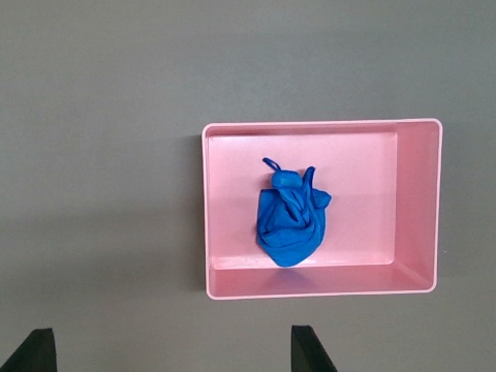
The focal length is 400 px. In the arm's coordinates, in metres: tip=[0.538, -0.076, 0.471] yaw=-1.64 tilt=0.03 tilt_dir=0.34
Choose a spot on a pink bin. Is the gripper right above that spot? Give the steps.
Pink bin: at (322, 125)
Going straight down, the gripper lands at: (193, 198)
Gap right in the picture ≈ 0.181 m
Gap up in the picture ≈ 0.107 m
Picture right, in the arm's axes = (cos(yaw), sin(yaw)) = (cos(-1.64), sin(-1.64)) = (-0.069, -0.998)
Picture up, in the arm's axes = (-sin(yaw), cos(yaw)) = (0.998, -0.069)
Move = gap right * picture right + gap up * picture up = 0.181 * (-0.069, -0.998) + 0.107 * (0.998, -0.069) = (0.094, -0.188) m
Goal = tip + move = (0.538, -0.076) + (0.094, -0.188) = (0.632, -0.264) m
Length of the move = sqrt(0.094^2 + (-0.188)^2) = 0.210 m
Lined up (within 0.02 m)? 0.210 >= 0.02, so no
